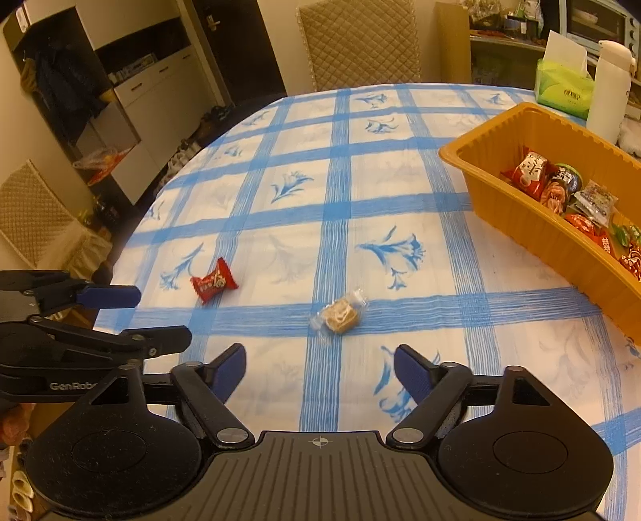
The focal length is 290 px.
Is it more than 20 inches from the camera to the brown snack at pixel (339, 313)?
no

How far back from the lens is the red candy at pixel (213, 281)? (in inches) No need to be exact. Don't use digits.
ten inches

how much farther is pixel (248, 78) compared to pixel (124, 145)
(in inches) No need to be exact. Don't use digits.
thirty-two inches

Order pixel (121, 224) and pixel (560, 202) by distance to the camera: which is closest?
pixel (560, 202)

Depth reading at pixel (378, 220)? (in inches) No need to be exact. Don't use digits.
eleven inches

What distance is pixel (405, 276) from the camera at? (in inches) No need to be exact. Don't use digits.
nine inches

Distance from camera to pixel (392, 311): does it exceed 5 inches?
yes

